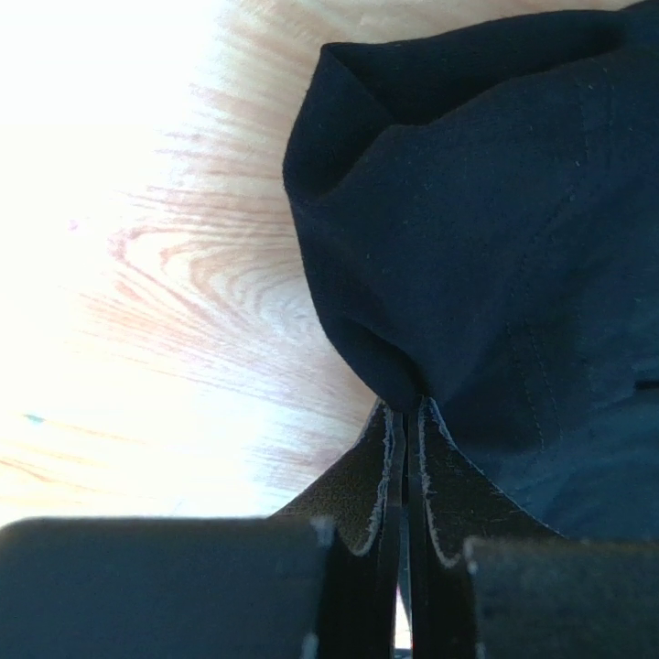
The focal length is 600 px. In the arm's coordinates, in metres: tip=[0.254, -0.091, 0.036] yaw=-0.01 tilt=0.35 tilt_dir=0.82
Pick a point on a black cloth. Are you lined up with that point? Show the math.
Black cloth: pixel (640, 202)
Going straight down, the gripper lands at: (384, 345)
Gap right in the image ≈ 0.071 m
Gap up in the image ≈ 0.039 m
Image right, in the arm's axes = (cos(yaw), sin(yaw)) = (cos(-0.01), sin(-0.01)) = (1.000, -0.010)
Image up, in the arm's axes = (-sin(yaw), cos(yaw)) = (0.010, 1.000)
Move = gap right × image right + gap up × image up = 0.071 × (1.000, -0.010) + 0.039 × (0.010, 1.000) = (0.071, 0.038) m
Target = tip + move = (0.254, -0.091) + (0.071, 0.038) = (0.325, -0.053) m
Distance to move = √(0.071² + 0.038²) = 0.081 m
Lined up (within 0.02 m)? 0.081 ≥ 0.02, so no
